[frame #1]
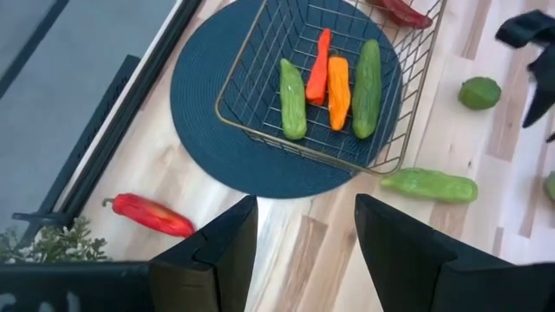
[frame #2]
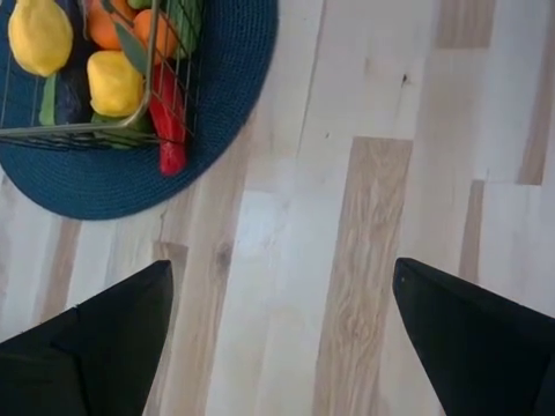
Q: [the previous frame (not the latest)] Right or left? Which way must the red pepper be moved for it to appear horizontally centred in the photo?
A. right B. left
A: A
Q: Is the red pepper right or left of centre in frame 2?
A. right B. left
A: B
